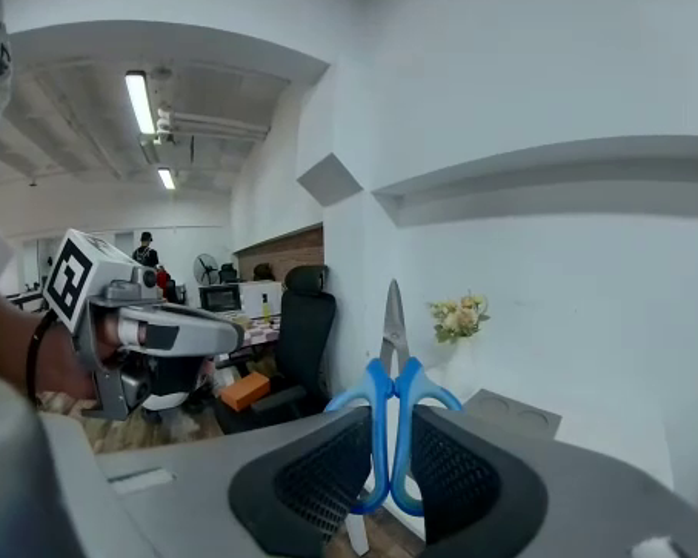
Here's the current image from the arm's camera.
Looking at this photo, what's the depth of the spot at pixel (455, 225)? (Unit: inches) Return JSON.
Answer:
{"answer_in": 32.4}
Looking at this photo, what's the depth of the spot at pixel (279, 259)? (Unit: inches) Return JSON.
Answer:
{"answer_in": 111.9}
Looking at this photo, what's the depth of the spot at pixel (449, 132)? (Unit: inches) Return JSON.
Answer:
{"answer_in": 25.3}
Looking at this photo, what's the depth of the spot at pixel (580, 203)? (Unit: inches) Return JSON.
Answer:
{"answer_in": 17.5}
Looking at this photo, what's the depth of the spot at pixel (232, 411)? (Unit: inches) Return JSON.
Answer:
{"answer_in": 43.0}
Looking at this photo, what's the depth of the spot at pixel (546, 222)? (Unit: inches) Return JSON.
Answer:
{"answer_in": 21.1}
